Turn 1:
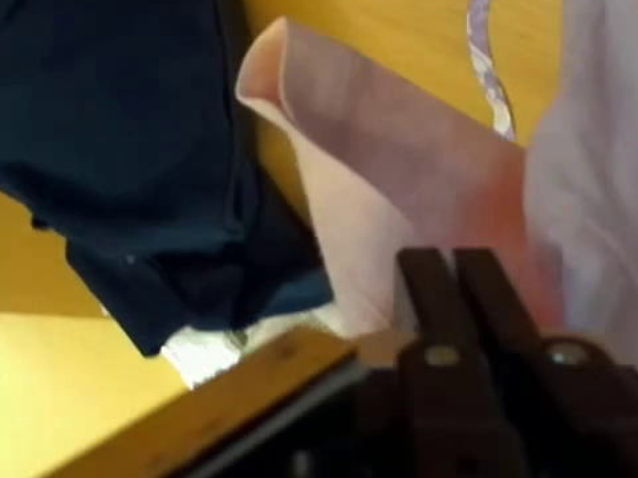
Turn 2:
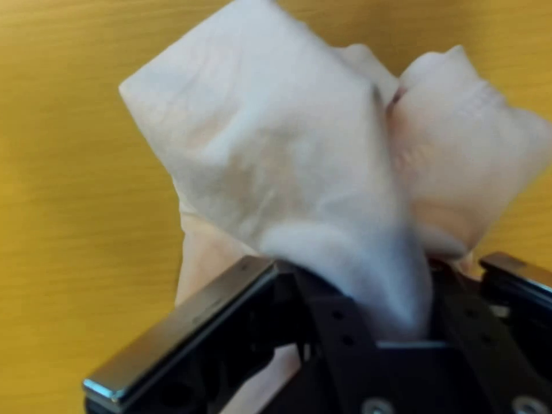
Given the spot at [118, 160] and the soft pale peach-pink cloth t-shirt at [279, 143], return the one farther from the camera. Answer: the spot at [118, 160]
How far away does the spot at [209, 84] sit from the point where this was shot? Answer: 5.7 inches
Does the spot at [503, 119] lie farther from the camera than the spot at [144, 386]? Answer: yes
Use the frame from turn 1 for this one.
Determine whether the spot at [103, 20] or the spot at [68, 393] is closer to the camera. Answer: the spot at [103, 20]
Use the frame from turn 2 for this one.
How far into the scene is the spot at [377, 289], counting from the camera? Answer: 4.8 inches
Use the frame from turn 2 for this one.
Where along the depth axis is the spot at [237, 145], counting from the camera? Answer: 5.4 inches
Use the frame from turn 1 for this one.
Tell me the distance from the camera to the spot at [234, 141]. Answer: 18.2 inches
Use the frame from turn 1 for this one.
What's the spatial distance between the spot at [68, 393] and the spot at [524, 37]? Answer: 21.3 inches
